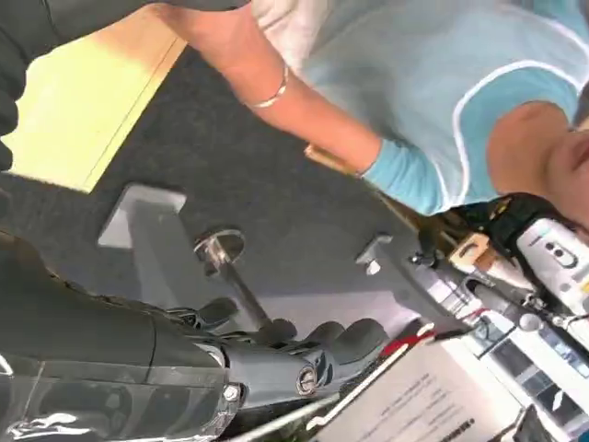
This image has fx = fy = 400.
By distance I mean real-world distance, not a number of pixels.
Straight-line distance, the point at (293, 35) to the point at (314, 235): 2.0 m.
Straight-line distance, the point at (458, 125) to the point at (433, 350): 6.7 m.
Straight-line distance, the point at (577, 265) to the point at (454, 22): 1.4 m.
The range from the camera to the point at (293, 35) is 0.8 m.
